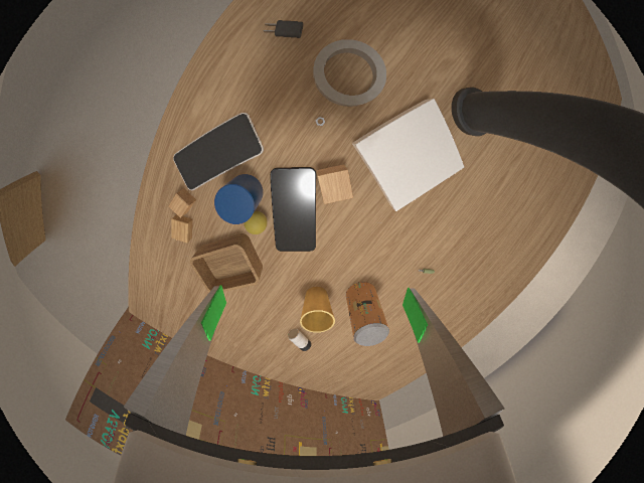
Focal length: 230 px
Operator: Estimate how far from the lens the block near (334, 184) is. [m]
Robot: 0.315
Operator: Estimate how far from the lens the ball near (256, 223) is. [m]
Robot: 0.346
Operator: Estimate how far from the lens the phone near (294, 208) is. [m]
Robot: 0.368
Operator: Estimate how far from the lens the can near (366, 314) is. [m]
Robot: 0.377
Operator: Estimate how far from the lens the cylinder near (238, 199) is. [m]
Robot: 0.296
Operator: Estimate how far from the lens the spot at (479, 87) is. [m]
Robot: 0.269
